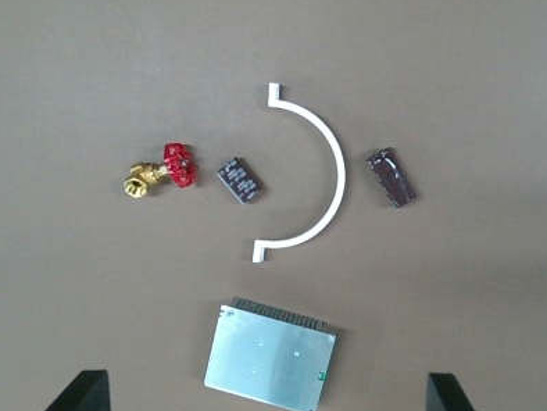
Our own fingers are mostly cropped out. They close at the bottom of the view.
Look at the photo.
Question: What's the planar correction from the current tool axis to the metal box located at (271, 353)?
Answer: Move 0.024 meters left and 0.146 meters down.

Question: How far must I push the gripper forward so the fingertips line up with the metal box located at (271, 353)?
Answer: 0.419 meters ahead.

